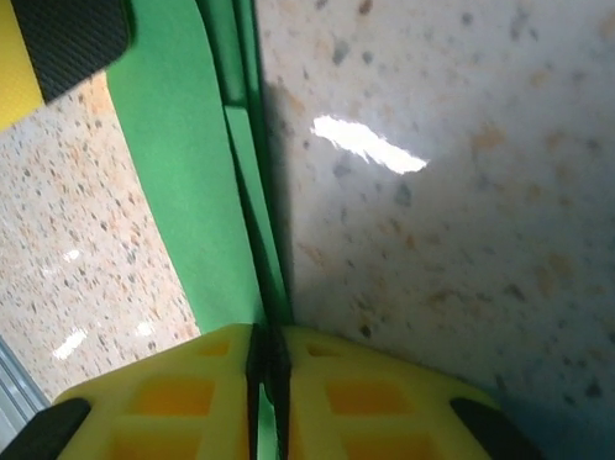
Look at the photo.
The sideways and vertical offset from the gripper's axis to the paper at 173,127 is 18mm left and 39mm up.
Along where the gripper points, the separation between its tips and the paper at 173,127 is 16mm.
